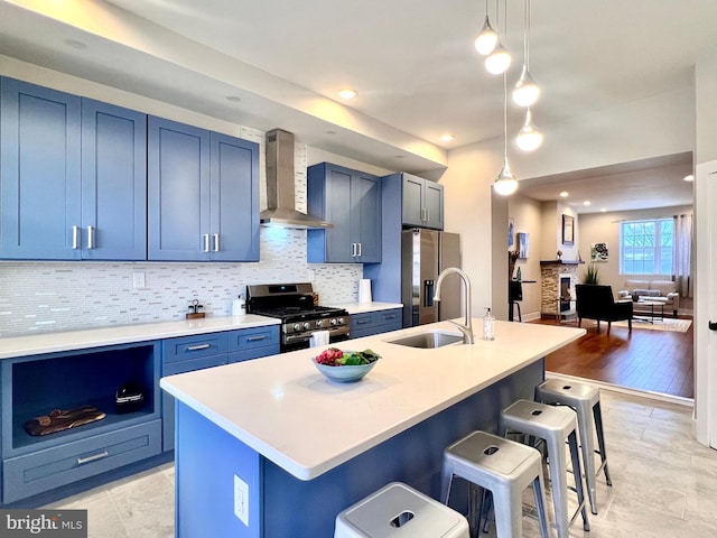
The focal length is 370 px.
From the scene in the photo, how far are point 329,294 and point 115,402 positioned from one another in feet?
7.63

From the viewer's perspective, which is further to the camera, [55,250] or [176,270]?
[176,270]

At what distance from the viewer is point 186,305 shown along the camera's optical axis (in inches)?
124

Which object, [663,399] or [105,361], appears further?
[663,399]

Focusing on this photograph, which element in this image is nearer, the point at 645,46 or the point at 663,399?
the point at 645,46

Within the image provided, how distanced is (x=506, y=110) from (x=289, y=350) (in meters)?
3.04

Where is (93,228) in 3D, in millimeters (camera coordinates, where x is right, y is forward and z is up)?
(-1709, 2404, 264)

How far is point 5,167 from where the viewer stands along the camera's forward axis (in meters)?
2.10

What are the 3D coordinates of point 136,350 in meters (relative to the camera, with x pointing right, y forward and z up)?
(-1.59, 2.67, -0.58)

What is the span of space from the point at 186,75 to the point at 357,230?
7.39 ft

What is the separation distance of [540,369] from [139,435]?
2.74 metres

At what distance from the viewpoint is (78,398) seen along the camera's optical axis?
100 inches

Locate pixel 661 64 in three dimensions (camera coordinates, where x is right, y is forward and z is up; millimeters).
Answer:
(2331, 2867, 1572)

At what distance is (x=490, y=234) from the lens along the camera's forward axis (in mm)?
4477

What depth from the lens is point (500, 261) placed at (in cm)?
463

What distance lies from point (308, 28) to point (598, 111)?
9.81 feet

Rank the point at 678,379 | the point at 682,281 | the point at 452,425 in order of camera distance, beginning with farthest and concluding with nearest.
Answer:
the point at 682,281
the point at 678,379
the point at 452,425

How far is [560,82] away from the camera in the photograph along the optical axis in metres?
3.12

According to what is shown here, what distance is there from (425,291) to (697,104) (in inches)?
110

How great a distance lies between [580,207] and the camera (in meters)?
9.83

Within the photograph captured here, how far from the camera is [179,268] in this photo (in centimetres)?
311

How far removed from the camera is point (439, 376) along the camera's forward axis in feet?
5.08

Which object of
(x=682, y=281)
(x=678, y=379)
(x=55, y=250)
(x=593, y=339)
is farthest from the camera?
(x=682, y=281)
